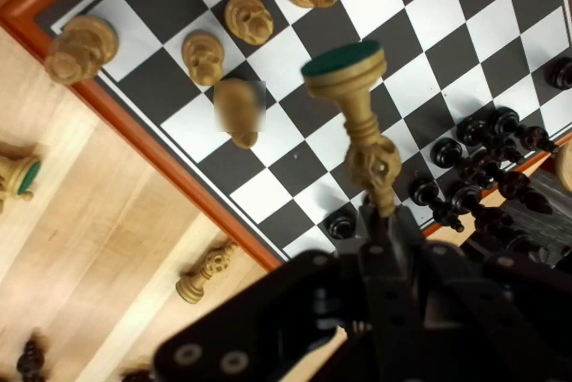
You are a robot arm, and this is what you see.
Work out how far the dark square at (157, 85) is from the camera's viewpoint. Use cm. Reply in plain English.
Depth: 27.2 centimetres.
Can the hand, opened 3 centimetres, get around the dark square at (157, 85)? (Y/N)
N
